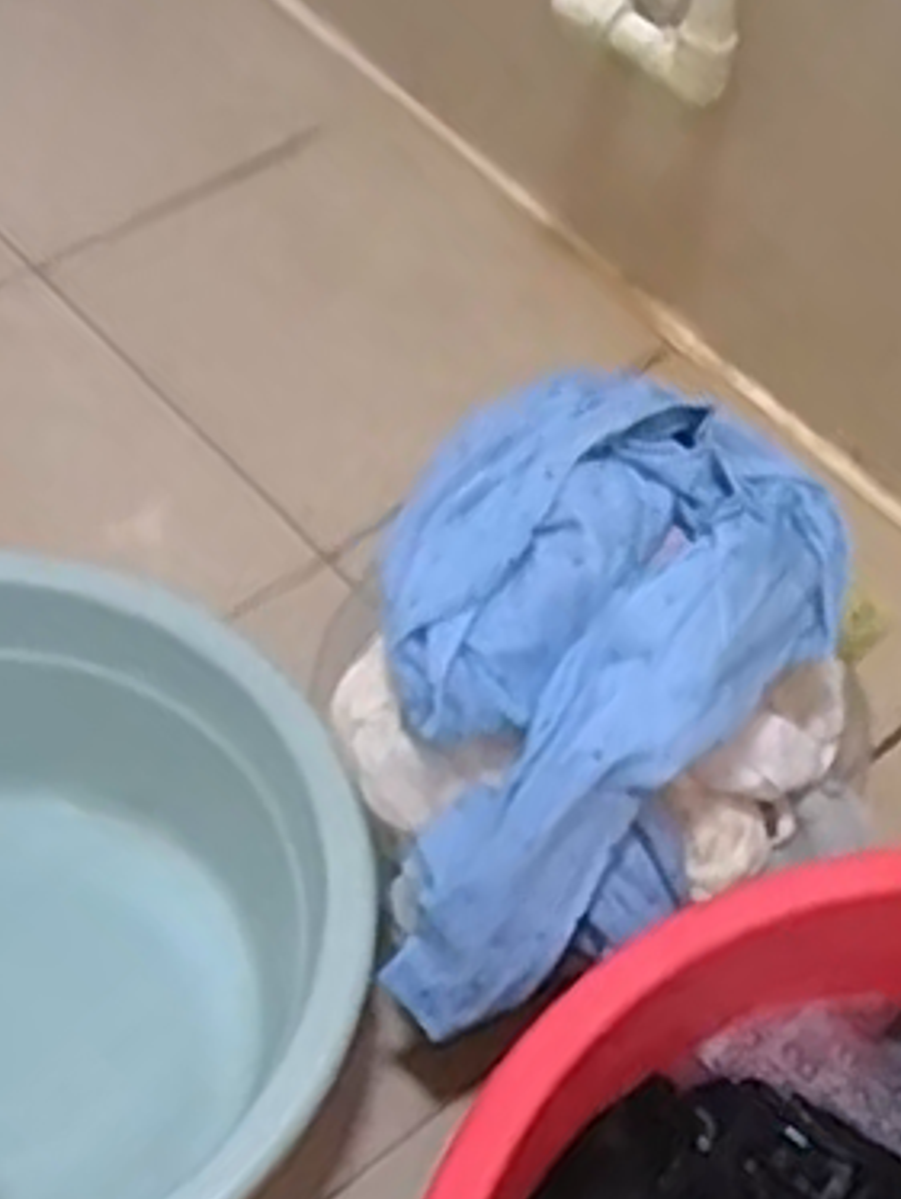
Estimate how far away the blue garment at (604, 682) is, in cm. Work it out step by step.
Edge pixels: (749, 427), (394, 1003)
Real size ≈ 31.4 cm
Size in pixels = √((749 - 394)² + (1003 - 427)²) = 677 px
Focal length ≈ 1790 px
Depth = focal length × real size / size in pixels = 1790 × 31.4 / 677 = 83.0 cm
